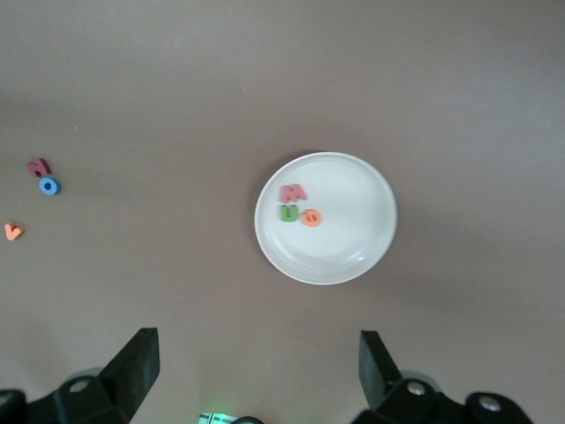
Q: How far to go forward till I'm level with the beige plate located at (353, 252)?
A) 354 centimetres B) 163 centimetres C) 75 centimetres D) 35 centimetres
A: D) 35 centimetres
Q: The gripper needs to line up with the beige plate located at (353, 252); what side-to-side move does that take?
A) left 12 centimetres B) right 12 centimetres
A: B) right 12 centimetres
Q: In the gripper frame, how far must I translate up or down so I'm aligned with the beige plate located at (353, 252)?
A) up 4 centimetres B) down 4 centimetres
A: B) down 4 centimetres
